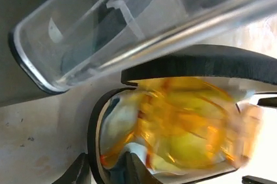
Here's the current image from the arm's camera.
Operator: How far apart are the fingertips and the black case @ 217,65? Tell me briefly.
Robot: 2.8 inches.
